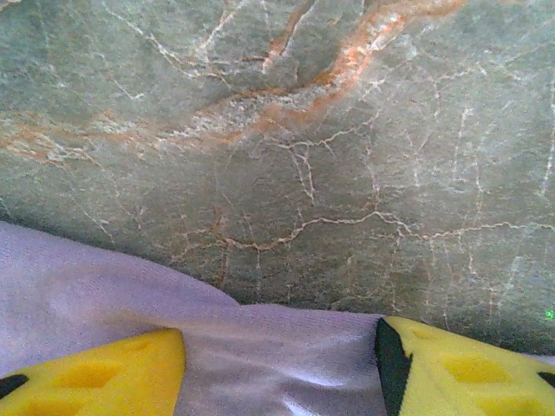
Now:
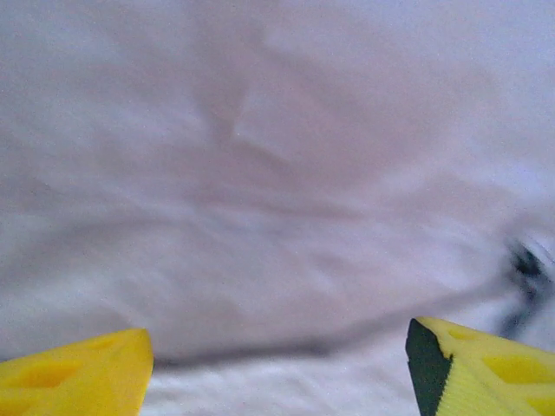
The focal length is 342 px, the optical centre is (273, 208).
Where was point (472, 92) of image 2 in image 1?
out of view
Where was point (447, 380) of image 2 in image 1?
on the gripper
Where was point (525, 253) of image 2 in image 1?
out of view
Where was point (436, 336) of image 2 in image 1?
on the gripper
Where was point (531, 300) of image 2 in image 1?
out of view
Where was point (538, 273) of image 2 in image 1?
out of view
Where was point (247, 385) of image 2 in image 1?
out of view
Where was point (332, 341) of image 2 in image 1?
out of view
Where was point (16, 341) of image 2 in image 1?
[482, 295]
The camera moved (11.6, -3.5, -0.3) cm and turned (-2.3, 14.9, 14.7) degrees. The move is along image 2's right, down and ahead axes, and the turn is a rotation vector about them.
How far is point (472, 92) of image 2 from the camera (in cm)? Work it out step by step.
In image 1: out of view, so can't triangulate
Depth by eye: about 13.4 cm
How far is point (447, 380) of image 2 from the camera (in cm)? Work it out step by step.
In image 1: it moves with the camera, so can't triangulate
Depth by eye: about 7.2 cm
